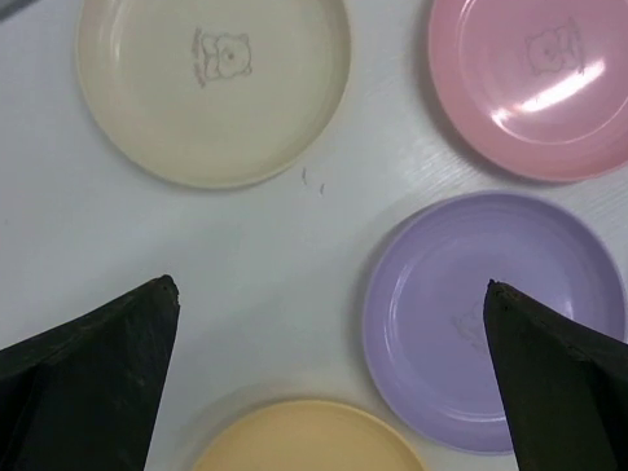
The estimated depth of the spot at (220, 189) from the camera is 15.6 inches.
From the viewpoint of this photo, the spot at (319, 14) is 15.0 inches away.
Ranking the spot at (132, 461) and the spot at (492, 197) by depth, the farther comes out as the spot at (492, 197).
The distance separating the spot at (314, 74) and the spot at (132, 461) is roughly 12.5 inches.
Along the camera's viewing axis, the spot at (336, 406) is 15.1 inches out.
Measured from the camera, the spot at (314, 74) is 15.1 inches away.
